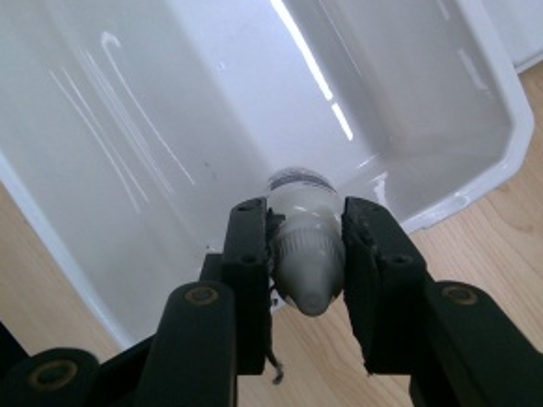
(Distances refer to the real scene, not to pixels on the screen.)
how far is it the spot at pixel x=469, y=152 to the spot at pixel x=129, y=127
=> A straight line from the spot at pixel x=469, y=152 to the spot at pixel x=129, y=127 would be 20.5 centimetres long.
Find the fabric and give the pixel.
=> I can't tell, because I don't see any fabric.
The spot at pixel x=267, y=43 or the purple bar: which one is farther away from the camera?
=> I don't see any purple bar in this image.
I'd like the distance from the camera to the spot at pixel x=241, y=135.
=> Seen from the camera, the spot at pixel x=241, y=135 lies at a depth of 26.9 centimetres.
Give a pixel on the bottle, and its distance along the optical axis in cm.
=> x=306, y=254, 9.2 centimetres
